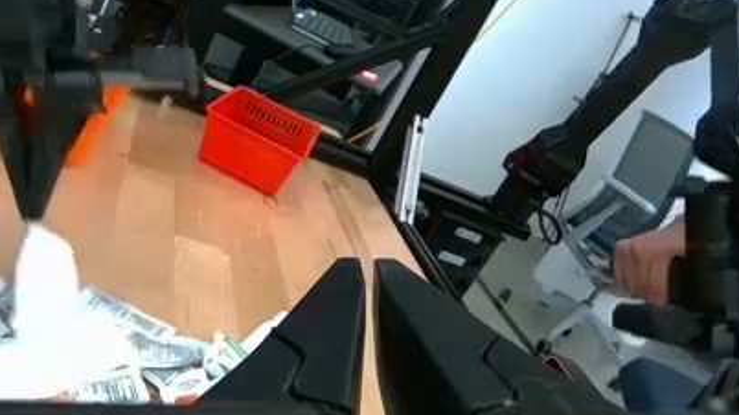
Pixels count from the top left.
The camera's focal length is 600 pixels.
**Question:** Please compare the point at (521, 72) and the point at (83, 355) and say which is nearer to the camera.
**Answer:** point at (83, 355)

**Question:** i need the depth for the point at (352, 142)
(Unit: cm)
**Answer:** 91

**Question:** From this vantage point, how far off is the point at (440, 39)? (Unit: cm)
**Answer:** 74

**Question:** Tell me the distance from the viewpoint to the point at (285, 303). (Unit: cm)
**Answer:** 46

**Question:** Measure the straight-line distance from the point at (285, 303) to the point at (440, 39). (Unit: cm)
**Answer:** 42

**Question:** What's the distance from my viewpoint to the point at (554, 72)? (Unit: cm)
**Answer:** 275

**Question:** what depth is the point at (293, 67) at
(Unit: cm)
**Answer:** 126

